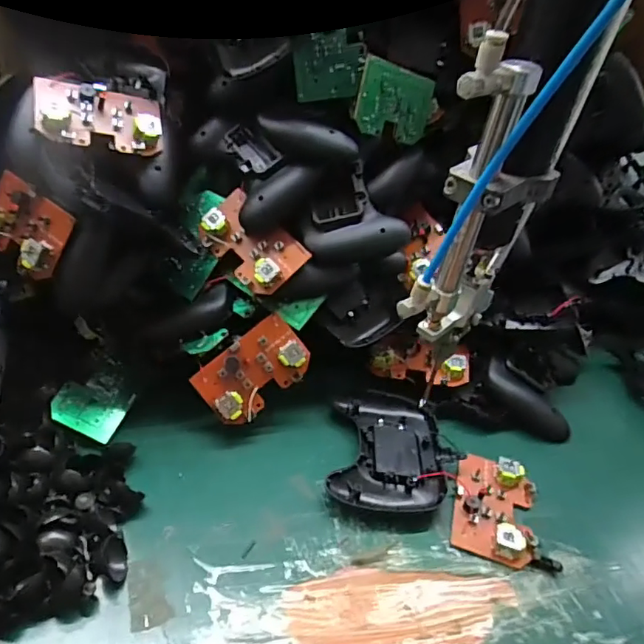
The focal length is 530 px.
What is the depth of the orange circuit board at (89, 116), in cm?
39.7
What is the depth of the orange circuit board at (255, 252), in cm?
44.1
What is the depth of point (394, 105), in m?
0.442
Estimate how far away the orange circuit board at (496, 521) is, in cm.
40.0
